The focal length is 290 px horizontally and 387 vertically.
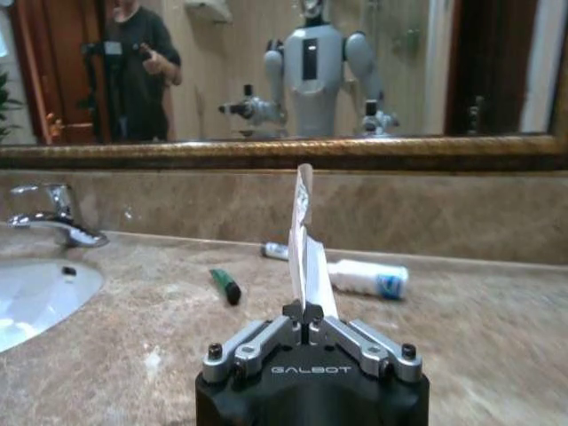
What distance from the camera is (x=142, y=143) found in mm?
676

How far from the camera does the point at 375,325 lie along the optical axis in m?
0.397

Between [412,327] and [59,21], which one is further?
[59,21]

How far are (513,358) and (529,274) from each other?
219 mm

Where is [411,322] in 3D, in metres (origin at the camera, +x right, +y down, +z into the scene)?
(0.172, 0.108, 0.401)

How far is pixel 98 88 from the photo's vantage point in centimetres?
149.1

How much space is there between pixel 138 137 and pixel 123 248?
1147 millimetres

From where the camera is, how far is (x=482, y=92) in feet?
4.607

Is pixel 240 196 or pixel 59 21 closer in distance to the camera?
pixel 240 196

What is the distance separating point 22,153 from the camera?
767 millimetres

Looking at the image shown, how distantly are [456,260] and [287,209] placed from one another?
33.9 cm

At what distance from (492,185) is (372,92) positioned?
0.965 meters

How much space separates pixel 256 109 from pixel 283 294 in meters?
1.035

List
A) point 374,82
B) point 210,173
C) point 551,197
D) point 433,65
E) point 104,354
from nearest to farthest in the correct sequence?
1. point 104,354
2. point 551,197
3. point 210,173
4. point 374,82
5. point 433,65

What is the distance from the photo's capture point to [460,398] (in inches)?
11.67

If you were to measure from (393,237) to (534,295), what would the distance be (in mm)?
223

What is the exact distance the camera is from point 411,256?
0.573 metres

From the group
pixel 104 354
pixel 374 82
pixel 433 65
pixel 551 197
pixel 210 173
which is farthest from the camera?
pixel 433 65

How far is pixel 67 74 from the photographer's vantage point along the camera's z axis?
2.283 metres

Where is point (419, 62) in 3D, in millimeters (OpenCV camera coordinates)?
(1202, -1063, 2623)

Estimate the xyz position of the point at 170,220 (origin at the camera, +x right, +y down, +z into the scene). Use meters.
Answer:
(-0.282, 0.004, 0.700)

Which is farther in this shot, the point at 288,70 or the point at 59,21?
the point at 59,21

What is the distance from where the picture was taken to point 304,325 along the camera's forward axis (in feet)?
0.576
